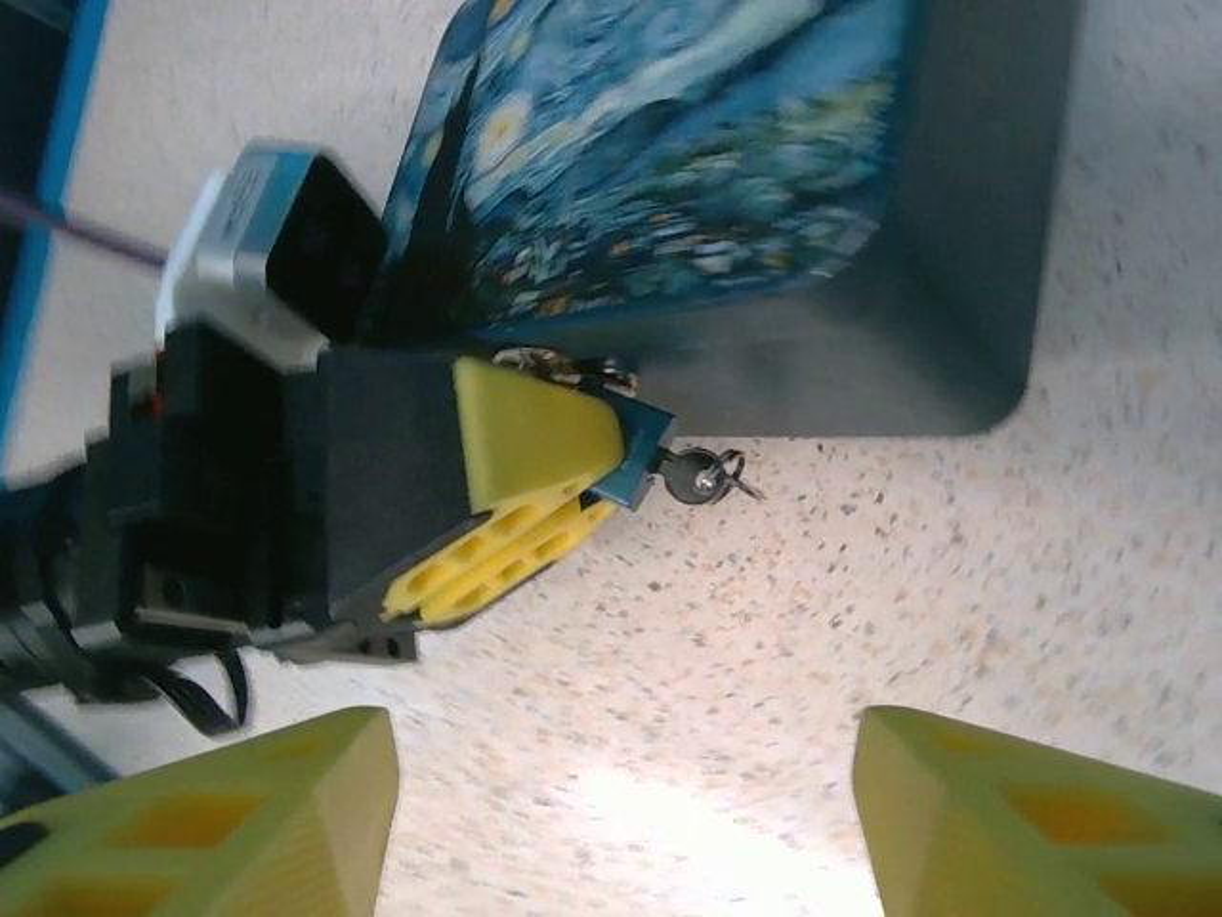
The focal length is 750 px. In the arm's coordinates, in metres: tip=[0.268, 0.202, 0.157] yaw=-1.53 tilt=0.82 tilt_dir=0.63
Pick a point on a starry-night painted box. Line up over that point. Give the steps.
Starry-night painted box: pixel (774, 205)
Where the gripper would land: (886, 665)
Offset right in the image ≈ 0.014 m (measured parallel to the ground, though from here the point appears left of the landing spot)
Offset up in the image ≈ 0.081 m
Image right, in the arm's axes = (cos(yaw), sin(yaw)) = (cos(-1.53), sin(-1.53)) = (0.041, -0.999)
Image up, in the arm's axes = (-sin(yaw), cos(yaw)) = (0.999, 0.041)
Move = offset right * image right + offset up * image up = 0.014 * (0.041, -0.999) + 0.081 * (0.999, 0.041) = (0.081, -0.011) m
Goal = tip + move = (0.268, 0.202) + (0.081, -0.011) = (0.349, 0.191) m
Length of the move = sqrt(0.081^2 + (-0.011)^2) = 0.082 m
Already lined up (within 0.02 m)? 0.082 >= 0.02, so no
